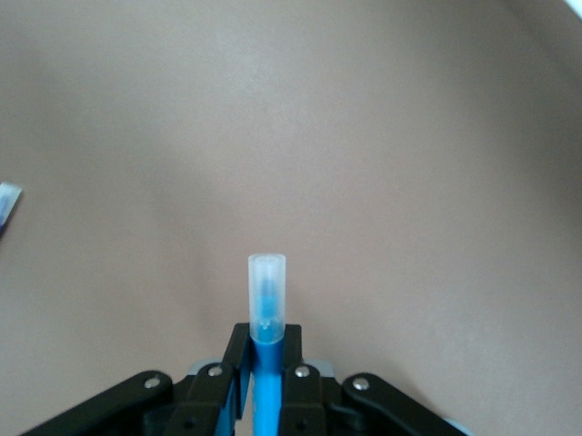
please estimate depth for the blue marker seen at (265, 362)
(Unit: meters)
Answer: approximately 0.150 m
distance camera the spot at (246, 333)
(Unit: meters)
Answer: approximately 0.149 m
I want to know how far the spot at (64, 279) is from the camera. (Unit: meters)
Answer: approximately 0.315 m
How far from the blue marker seen at (265, 362) is the spot at (334, 343)? (Unit: meters)
Answer: approximately 0.167 m
At what distance from the camera does the spot at (334, 343) appear? (Unit: meters)
Answer: approximately 0.304 m
